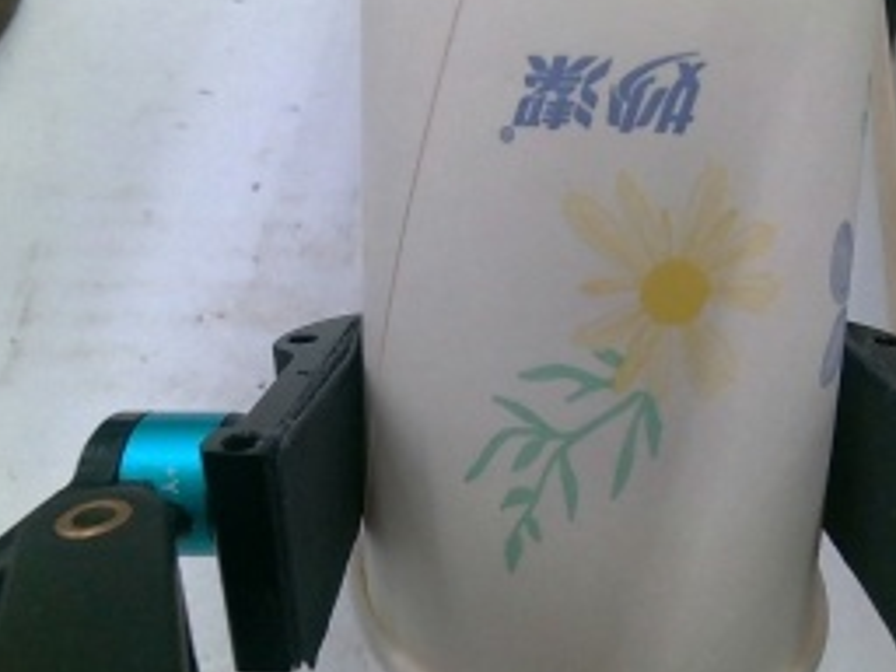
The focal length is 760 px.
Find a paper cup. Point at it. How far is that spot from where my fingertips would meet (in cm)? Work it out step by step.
Where the fingertips would meet: pixel (583, 414), depth ≈ 11.4 cm
Paper cup: pixel (617, 85), depth ≈ 7.1 cm
Ahead = object depth − fingertip depth = 7.1 − 11.4 = -4.3 cm
Right of the fingertips ≈ 0.0 cm
Down from the fingertips ≈ -3.3 cm
Distance = √(ahead² + right² + down²) = √((-4.3)² + 0.0² + (-3.3)²) = 5.4 cm
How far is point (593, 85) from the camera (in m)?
0.071
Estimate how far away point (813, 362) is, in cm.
8.2
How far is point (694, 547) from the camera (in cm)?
8.2
